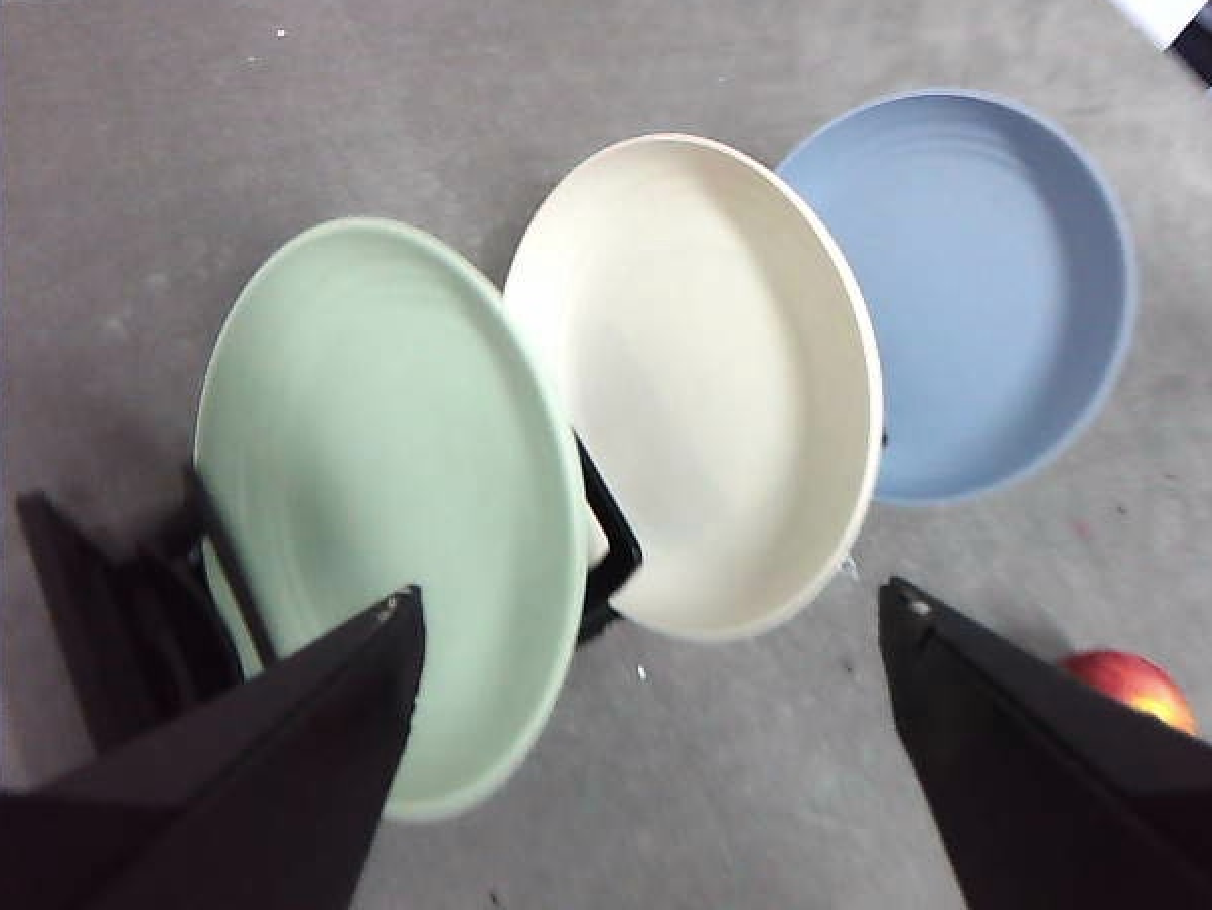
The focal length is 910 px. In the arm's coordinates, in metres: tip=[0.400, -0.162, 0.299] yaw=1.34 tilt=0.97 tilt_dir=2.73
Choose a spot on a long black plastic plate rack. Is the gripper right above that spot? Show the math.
Long black plastic plate rack: at (621, 542)
Spot straight below the gripper: (470, 887)
Offset right in the picture: about 0.041 m
Offset up in the picture: about 0.117 m
Picture right, in the arm's axes = (cos(yaw), sin(yaw)) = (cos(1.34), sin(1.34)) = (0.229, 0.973)
Picture up, in the arm's axes = (-sin(yaw), cos(yaw)) = (-0.973, 0.229)
Move = offset right * picture right + offset up * picture up = 0.041 * (0.229, 0.973) + 0.117 * (-0.973, 0.229) = (-0.104, 0.067) m
New position = tip + move = (0.400, -0.162) + (-0.104, 0.067) = (0.296, -0.095) m
Length of the move = sqrt((-0.104)^2 + 0.067^2) = 0.124 m
Lined up (within 0.02 m)? 0.124 >= 0.02, so no
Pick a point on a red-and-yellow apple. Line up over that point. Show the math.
Red-and-yellow apple: at (1134, 683)
Spot straight below the gripper: (470, 887)
Offset right in the picture: about 0.286 m
Offset up in the picture: about 0.083 m
Picture right, in the arm's axes = (cos(yaw), sin(yaw)) = (cos(1.34), sin(1.34)) = (0.229, 0.973)
Picture up, in the arm's axes = (-sin(yaw), cos(yaw)) = (-0.973, 0.229)
Move = offset right * picture right + offset up * picture up = 0.286 * (0.229, 0.973) + 0.083 * (-0.973, 0.229) = (-0.015, 0.297) m
New position = tip + move = (0.400, -0.162) + (-0.015, 0.297) = (0.385, 0.135) m
Length of the move = sqrt((-0.015)^2 + 0.297^2) = 0.297 m
Lined up before moving (within 0.02 m)? 0.297 >= 0.02, so no
